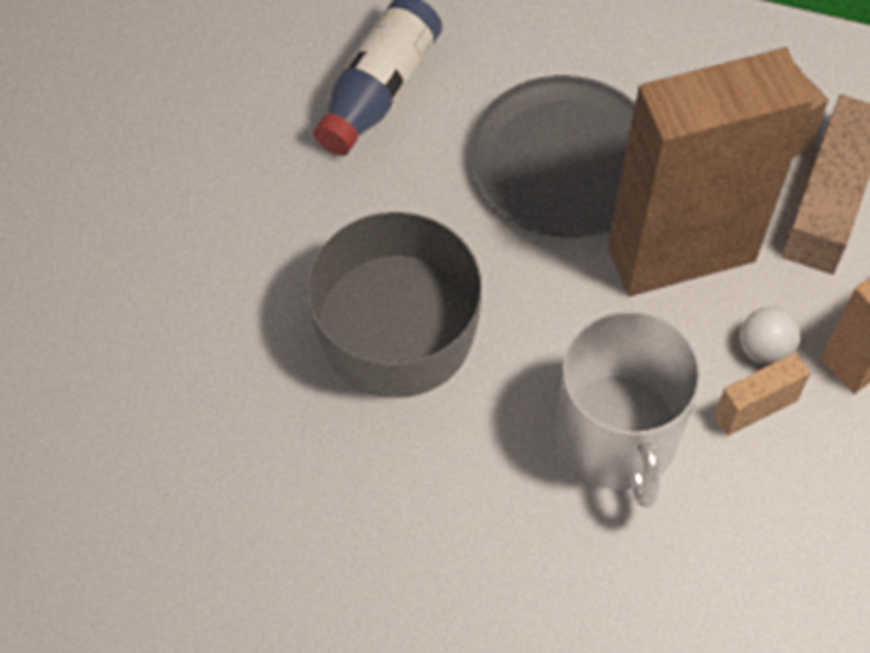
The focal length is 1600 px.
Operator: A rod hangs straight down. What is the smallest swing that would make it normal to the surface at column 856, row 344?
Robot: 90°.
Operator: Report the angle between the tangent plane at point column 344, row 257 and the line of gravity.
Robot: 4°.
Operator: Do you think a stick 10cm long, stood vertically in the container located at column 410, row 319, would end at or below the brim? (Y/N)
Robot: N.
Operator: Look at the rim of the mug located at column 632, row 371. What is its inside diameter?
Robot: 8cm.
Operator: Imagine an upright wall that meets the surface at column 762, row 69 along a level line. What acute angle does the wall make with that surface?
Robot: 90°.
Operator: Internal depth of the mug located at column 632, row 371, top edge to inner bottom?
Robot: 9cm.
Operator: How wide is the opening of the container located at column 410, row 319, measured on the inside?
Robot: 11cm.
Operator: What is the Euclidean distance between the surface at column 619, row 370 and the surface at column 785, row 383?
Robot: 11cm.
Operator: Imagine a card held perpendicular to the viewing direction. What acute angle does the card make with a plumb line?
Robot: 62°.
